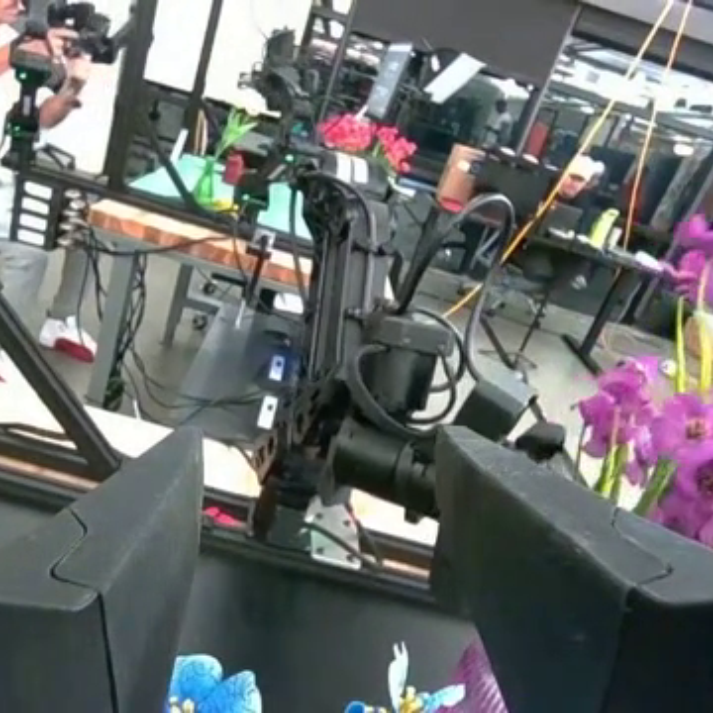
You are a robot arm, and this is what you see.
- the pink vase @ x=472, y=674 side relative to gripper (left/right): right
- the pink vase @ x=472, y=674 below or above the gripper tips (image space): below
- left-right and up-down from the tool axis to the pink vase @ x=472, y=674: right 133 millimeters and down 327 millimeters
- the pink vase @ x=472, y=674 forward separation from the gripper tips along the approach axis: 255 millimeters
